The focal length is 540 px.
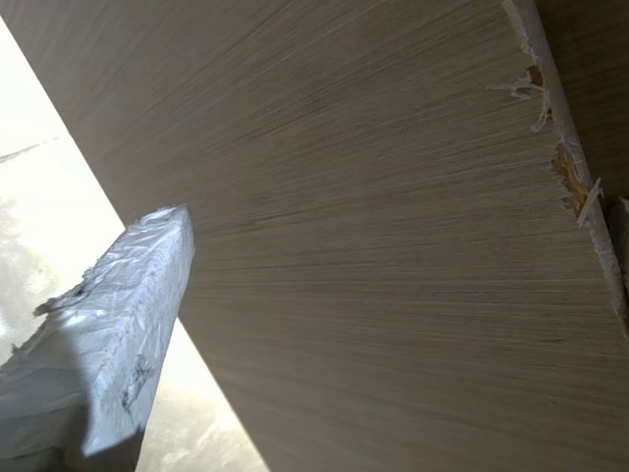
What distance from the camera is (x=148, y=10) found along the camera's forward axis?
16.5cm

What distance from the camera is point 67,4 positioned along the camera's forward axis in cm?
20.3

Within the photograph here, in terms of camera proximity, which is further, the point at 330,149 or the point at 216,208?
the point at 216,208

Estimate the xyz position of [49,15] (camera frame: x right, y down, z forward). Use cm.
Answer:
(-10.1, -8.5, 21.8)

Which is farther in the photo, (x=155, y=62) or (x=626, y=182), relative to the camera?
(x=155, y=62)

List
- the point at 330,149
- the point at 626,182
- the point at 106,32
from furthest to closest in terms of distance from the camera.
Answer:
the point at 106,32
the point at 330,149
the point at 626,182

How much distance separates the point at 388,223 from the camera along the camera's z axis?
0.14m

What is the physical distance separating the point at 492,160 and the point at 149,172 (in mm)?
147

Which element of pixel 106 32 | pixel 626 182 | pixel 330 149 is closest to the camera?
pixel 626 182

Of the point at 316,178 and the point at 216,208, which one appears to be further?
the point at 216,208

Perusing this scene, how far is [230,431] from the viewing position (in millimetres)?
536

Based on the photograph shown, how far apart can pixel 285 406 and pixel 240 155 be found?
121mm

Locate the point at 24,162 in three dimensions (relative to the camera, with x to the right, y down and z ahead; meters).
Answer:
(-0.237, -0.060, 0.463)

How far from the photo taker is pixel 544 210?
4.22 inches

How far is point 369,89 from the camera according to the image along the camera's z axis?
0.397 ft

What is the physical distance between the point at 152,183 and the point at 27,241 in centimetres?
29.3

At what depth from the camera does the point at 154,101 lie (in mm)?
187

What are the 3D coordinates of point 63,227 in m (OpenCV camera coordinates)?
(-0.211, -0.006, 0.474)

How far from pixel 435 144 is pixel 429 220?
20 mm

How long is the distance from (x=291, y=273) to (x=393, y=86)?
80 mm

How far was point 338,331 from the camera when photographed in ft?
0.58

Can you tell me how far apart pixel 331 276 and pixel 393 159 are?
0.05m

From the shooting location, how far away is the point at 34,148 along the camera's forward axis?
1.536 feet
